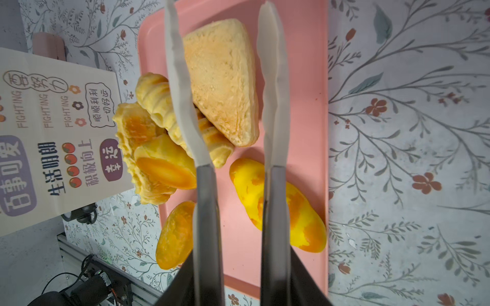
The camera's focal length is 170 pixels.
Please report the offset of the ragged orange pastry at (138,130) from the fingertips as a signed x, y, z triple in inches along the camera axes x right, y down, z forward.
-5.7, -2.9, 5.7
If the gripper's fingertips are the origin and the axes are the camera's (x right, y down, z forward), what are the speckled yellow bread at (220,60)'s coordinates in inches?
-0.8, -5.2, 2.9
